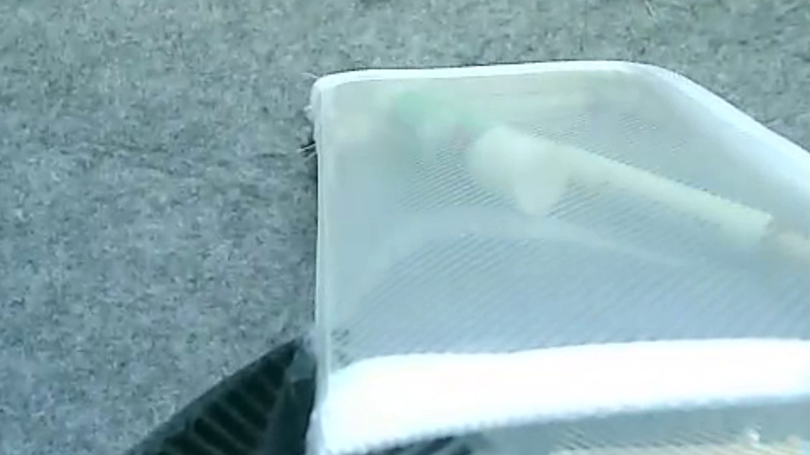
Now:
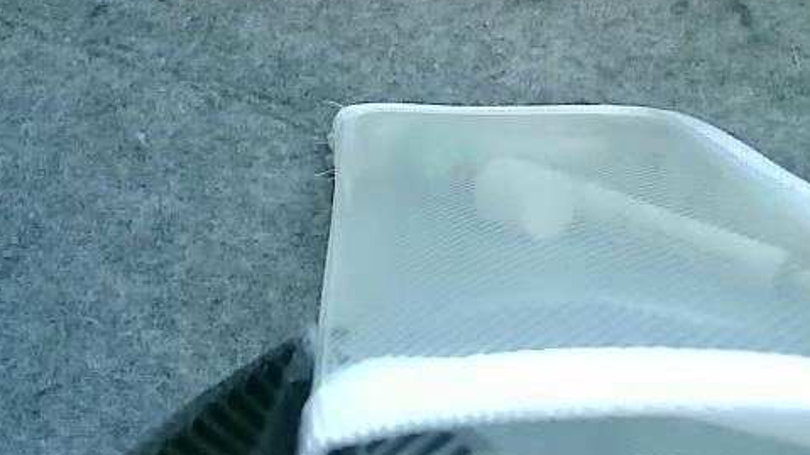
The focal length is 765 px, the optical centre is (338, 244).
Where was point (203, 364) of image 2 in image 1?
[121, 430]
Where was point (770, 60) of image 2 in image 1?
[624, 16]
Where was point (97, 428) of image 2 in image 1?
out of view
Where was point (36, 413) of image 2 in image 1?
out of view
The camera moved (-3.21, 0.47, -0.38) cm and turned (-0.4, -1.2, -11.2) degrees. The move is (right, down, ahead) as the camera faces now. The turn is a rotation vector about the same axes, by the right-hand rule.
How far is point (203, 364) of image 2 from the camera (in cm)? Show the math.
Match in image 1: (121, 430)
Lens distortion: small
With the camera's turn undone = (121, 430) rotated by (0.4, 1.2, 11.2) degrees = (107, 380)
Disparity in x = 107 − 203 = -96 px
Pixels from centre = 107 − 338 = -231 px
Depth = (focal length × move right − pixels from centre × move ahead) ÷ disparity = (765 × (-3.21) − (-231) × (-0.38)) ÷ (-96) = (-2455.65 − 87.78) ÷ (-96) = -2543.43 ÷ (-96) = 26.5 cm
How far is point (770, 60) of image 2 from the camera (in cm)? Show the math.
Match in image 1: (624, 16)
Lens distortion: small
With the camera's turn undone = (624, 16) rotated by (0.4, 1.2, 11.2) degrees = (683, 70)
Disparity in x = 683 − 770 = -87 px
Pixels from centre = 683 − 338 = 345 px
Depth = (focal length × move right − pixels from centre × move ahead) ÷ disparity = (765 × (-3.21) − 345 × (-0.38)) ÷ (-87) = (-2455.65 − (-131.1)) ÷ (-87) = -2324.55 ÷ (-87) = 26.7 cm
